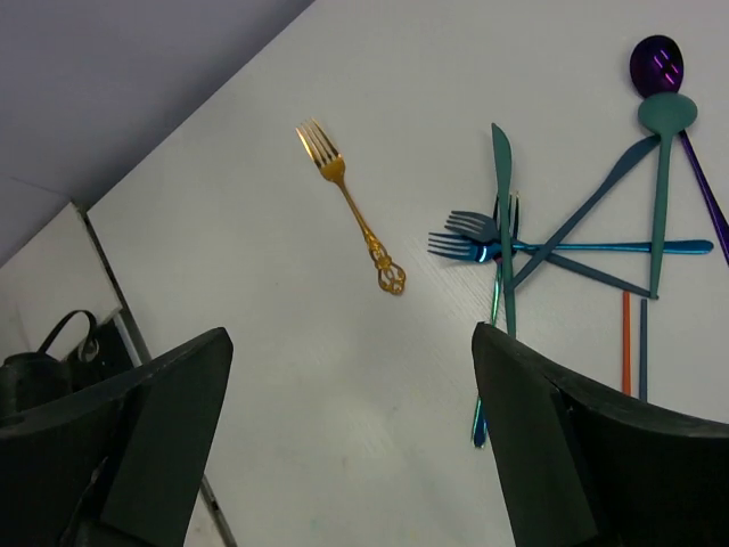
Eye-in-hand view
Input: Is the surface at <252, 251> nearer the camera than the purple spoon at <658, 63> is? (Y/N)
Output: N.
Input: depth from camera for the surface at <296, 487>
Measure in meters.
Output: That's 0.393m.
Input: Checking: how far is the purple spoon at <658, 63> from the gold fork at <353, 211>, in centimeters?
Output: roughly 27.7cm
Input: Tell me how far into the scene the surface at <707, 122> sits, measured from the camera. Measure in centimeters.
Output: Its depth is about 35.6cm.
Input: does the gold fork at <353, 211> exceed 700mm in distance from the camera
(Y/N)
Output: N.
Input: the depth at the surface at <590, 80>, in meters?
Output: 0.396m.
